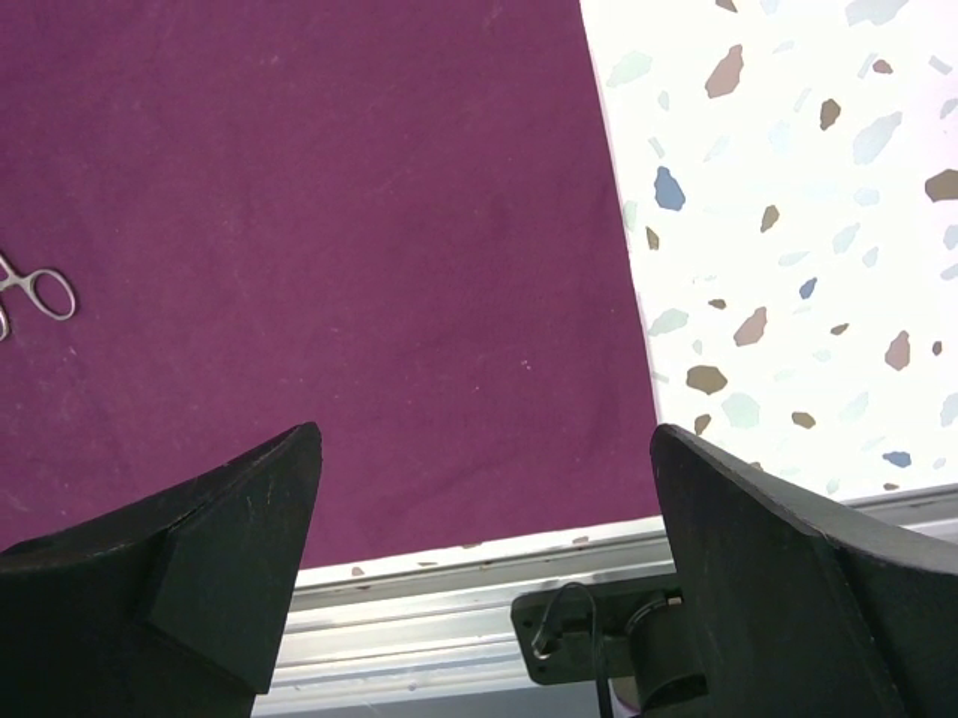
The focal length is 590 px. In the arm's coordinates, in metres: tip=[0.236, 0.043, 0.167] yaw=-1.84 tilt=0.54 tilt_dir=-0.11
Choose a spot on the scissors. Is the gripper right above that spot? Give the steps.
Scissors: pixel (15, 280)
Spot straight below the gripper: (518, 298)
Offset right in the image ~ -0.273 m
Offset up in the image ~ 0.006 m
Image right, in the arm's axes = (cos(yaw), sin(yaw)) = (cos(-1.84), sin(-1.84)) = (-0.266, -0.964)
Image up, in the arm's axes = (-sin(yaw), cos(yaw)) = (0.964, -0.266)
Move = offset right * image right + offset up * image up = -0.273 * (-0.266, -0.964) + 0.006 * (0.964, -0.266) = (0.078, 0.262) m
Target = tip + move = (0.236, 0.043) + (0.078, 0.262) = (0.314, 0.305) m
Distance to move = sqrt(0.078**2 + 0.262**2) = 0.273 m
Lined up (within 0.02 m)? 0.273 >= 0.02, so no
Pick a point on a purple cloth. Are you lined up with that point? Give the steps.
Purple cloth: pixel (327, 213)
Spot straight below the gripper: (518, 298)
Offset right in the image ~ -0.094 m
Offset up in the image ~ 0.041 m
Image right, in the arm's axes = (cos(yaw), sin(yaw)) = (cos(-1.84), sin(-1.84)) = (-0.266, -0.964)
Image up, in the arm's axes = (-sin(yaw), cos(yaw)) = (0.964, -0.266)
Move = offset right * image right + offset up * image up = -0.094 * (-0.266, -0.964) + 0.041 * (0.964, -0.266) = (0.065, 0.080) m
Target = tip + move = (0.236, 0.043) + (0.065, 0.080) = (0.301, 0.123) m
Distance to move = sqrt(0.065**2 + 0.080**2) = 0.103 m
Lined up (within 0.02 m)? 0.103 >= 0.02, so no
